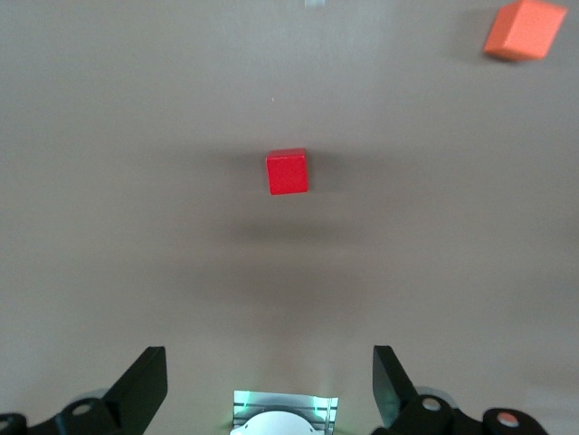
left or right of the gripper, the orange-red cube? right
Tell me whether the orange-red cube is above or below the gripper axis in the wrist view, and how far. A rough figure will do. up by 25cm
How far ahead of your fingertips is the orange-red cube, counting only the way the gripper faces? A rough figure will do. 24cm
